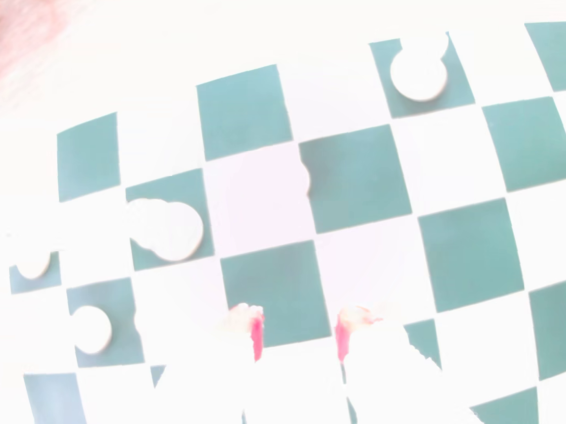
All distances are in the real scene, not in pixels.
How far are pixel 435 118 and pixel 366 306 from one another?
77 mm

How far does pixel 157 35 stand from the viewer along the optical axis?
209 millimetres

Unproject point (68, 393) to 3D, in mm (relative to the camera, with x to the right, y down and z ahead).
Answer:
(-97, 81, 184)

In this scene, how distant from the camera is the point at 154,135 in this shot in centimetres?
19.8

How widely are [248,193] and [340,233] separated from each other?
1.50 inches

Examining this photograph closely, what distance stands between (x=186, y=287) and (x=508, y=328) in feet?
0.40

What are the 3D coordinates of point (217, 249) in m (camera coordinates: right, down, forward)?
(-0.025, 0.014, 0.183)

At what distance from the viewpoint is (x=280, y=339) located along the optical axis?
0.566 feet

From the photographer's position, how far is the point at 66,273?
0.637ft

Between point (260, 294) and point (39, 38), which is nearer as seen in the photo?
point (260, 294)

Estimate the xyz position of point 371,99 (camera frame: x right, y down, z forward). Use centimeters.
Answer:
(3.4, -4.4, 18.4)

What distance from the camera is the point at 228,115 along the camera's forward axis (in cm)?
19.3

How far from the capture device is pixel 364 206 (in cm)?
17.7

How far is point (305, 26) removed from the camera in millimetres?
196

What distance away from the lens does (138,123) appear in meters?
0.20

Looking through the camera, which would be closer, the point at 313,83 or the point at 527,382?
the point at 527,382

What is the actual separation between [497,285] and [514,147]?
54 millimetres

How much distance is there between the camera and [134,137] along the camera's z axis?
0.655 ft

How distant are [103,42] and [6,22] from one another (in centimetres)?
10.0

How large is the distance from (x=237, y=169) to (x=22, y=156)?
119 millimetres
